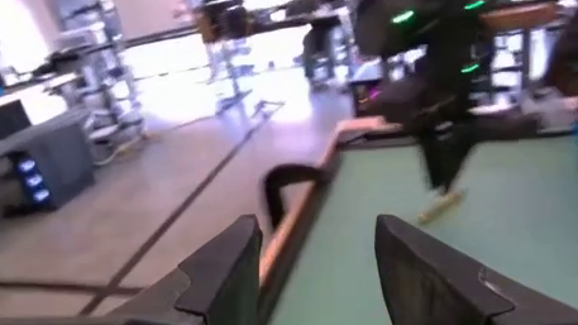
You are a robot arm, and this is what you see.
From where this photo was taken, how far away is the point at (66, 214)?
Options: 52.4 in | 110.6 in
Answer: 110.6 in
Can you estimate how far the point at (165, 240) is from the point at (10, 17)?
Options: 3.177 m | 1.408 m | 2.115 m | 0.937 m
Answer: 2.115 m
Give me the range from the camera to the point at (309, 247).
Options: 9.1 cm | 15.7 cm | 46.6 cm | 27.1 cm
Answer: 46.6 cm
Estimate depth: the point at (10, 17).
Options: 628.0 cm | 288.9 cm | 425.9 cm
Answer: 288.9 cm
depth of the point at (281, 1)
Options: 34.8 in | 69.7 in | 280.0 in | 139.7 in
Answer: 139.7 in
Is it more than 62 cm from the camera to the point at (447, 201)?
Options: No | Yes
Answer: No
